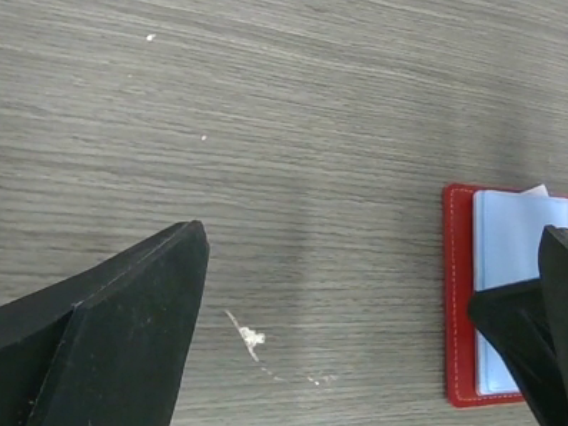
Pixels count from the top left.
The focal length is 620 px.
depth from camera for pixel 341,229
A: 0.833 meters B: 0.274 meters C: 0.477 meters D: 0.157 meters
-> B
depth from camera for pixel 404,207
A: 0.285 meters B: 0.131 meters C: 1.353 meters D: 0.621 meters
-> A
depth from camera for pixel 246,113
A: 0.108 meters B: 0.416 meters C: 0.169 meters D: 0.265 meters
-> D
depth from camera for pixel 284,333
A: 1.212 meters B: 0.562 meters C: 0.121 meters D: 0.261 meters
-> D
depth from camera for pixel 362,189
A: 0.533 meters B: 0.279 meters
-> B
